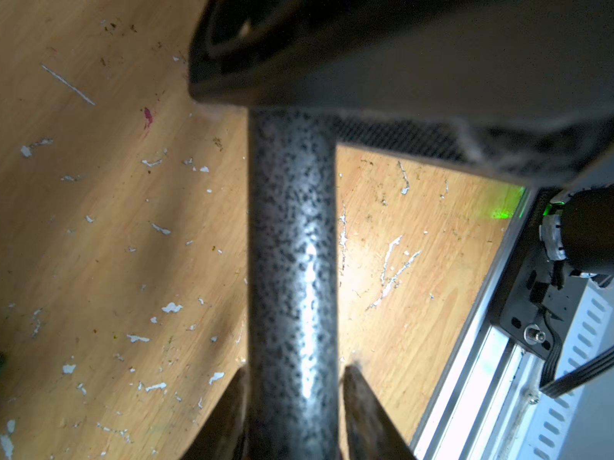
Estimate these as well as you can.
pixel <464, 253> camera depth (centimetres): 21.7
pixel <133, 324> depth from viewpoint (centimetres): 14.5
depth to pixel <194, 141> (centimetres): 15.6
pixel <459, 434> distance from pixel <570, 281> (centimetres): 14.6
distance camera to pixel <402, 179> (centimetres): 20.1
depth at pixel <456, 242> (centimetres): 21.5
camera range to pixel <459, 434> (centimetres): 21.0
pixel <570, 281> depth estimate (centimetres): 22.3
